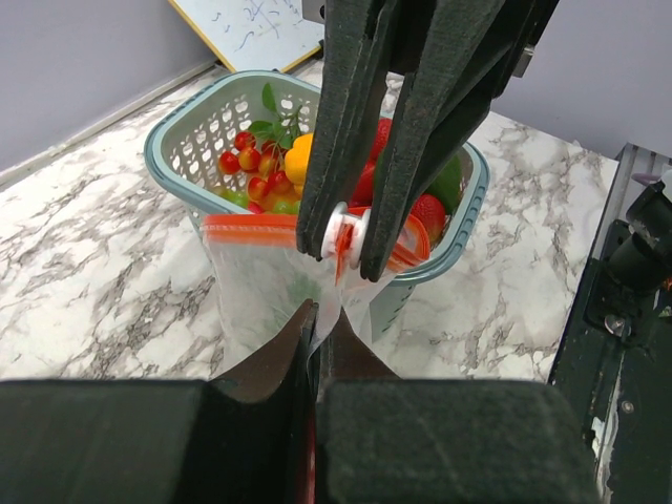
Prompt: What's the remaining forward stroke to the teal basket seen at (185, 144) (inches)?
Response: 10.4 inches from the fingertips.

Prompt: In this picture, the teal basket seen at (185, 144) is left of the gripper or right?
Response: That's left.

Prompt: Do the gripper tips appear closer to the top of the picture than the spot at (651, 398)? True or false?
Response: True.

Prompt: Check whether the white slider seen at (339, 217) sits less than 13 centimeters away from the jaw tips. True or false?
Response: true

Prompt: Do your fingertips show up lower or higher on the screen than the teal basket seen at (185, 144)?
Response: The fingertips are lower in the shot.

